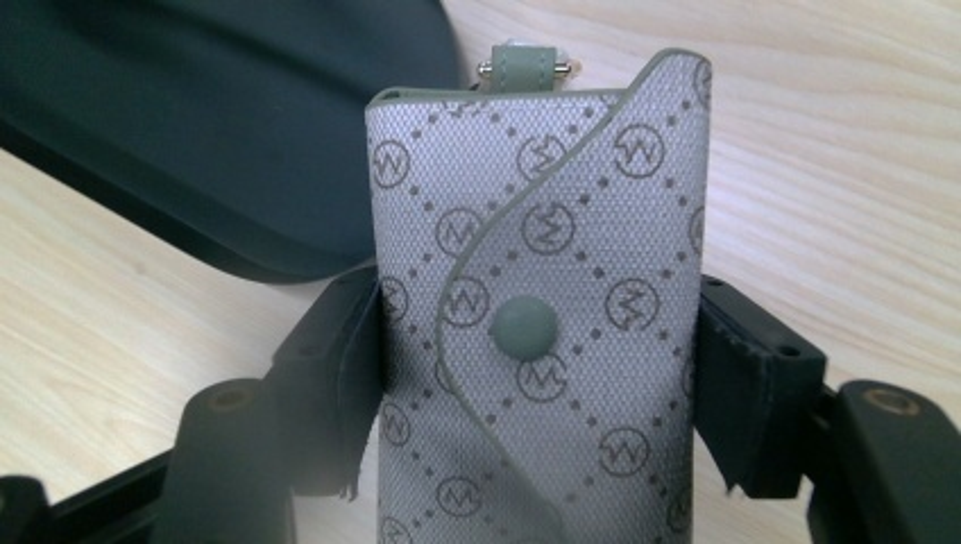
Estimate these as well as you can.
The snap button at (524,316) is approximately 1.0 cm in width.
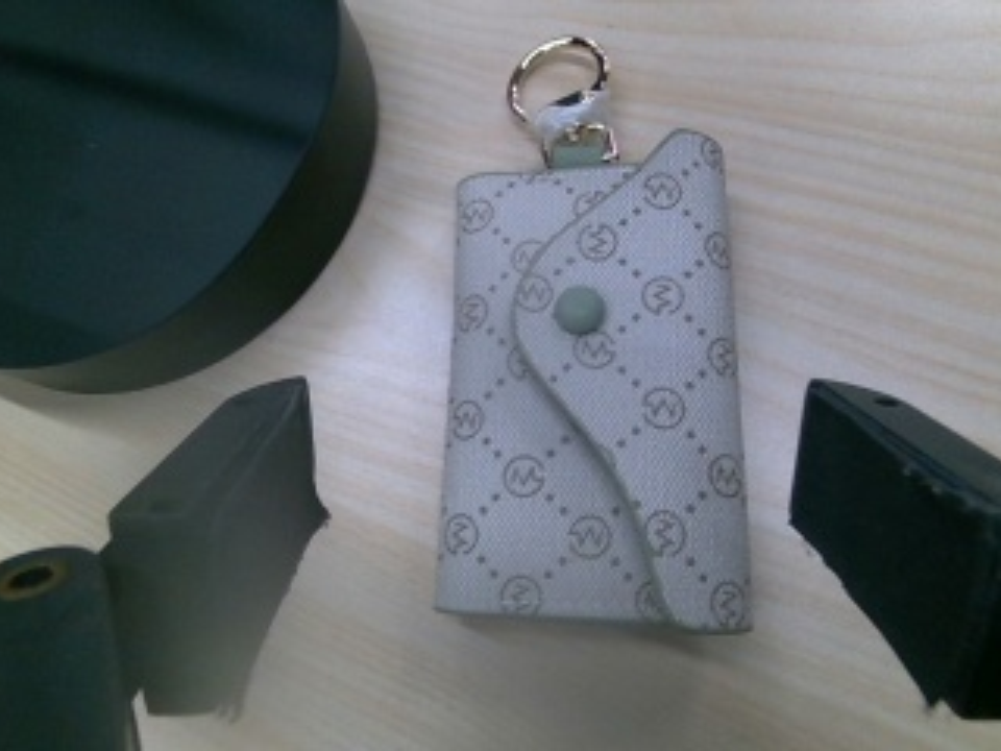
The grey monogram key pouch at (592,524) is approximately 6.1 cm in width.
